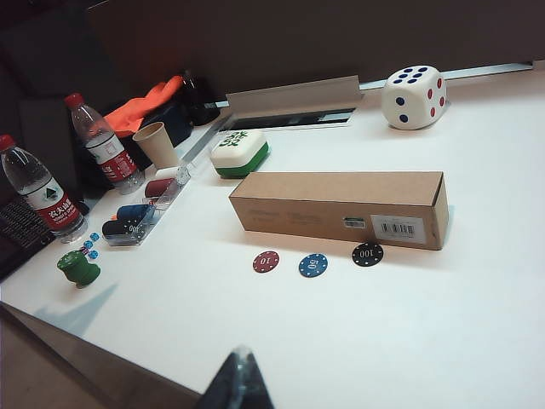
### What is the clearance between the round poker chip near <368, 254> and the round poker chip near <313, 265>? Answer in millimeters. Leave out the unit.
32

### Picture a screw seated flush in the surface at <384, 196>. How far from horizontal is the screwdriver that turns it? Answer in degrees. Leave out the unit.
90

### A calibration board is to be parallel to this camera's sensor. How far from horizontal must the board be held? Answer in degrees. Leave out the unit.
56

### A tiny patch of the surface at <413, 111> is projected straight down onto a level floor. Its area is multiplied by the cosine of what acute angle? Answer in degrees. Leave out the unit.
89

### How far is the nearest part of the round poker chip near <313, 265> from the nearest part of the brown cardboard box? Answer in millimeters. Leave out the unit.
25

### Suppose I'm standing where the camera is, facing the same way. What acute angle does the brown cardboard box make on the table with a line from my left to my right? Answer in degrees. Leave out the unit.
29

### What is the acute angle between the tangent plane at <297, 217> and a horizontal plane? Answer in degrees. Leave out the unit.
88

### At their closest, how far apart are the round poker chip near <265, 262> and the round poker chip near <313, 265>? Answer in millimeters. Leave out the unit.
35

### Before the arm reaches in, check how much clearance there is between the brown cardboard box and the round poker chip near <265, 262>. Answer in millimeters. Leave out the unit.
32

